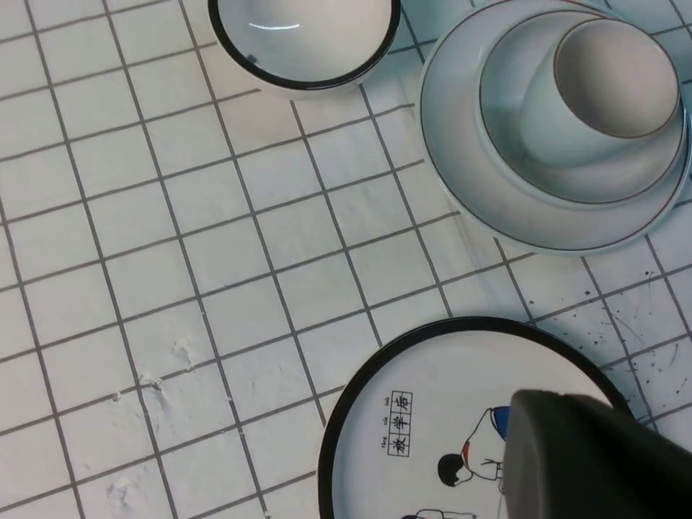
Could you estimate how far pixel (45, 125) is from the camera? Approximately 400 mm.
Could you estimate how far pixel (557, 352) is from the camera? Approximately 392 mm.
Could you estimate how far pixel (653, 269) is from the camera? Approximately 435 mm.
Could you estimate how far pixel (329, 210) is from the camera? Approximately 413 mm.
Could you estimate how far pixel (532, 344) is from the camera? Approximately 393 mm.
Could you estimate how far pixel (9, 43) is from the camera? Approximately 409 mm.
